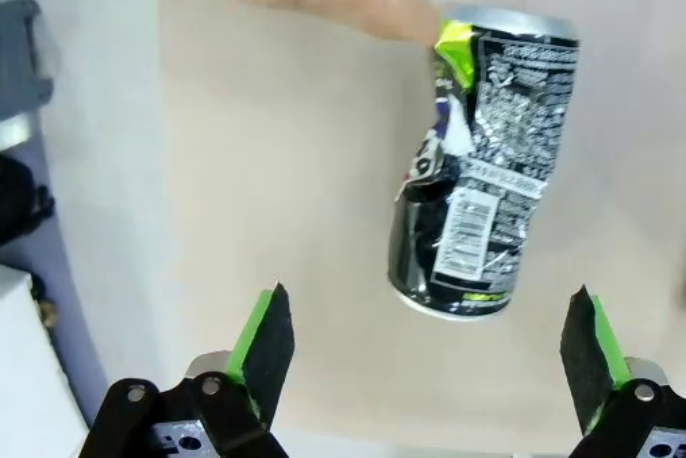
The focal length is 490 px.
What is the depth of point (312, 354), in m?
0.25
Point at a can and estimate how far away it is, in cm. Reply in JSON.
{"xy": [482, 168], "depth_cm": 16.2}
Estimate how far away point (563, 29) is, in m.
0.15
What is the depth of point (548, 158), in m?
0.16
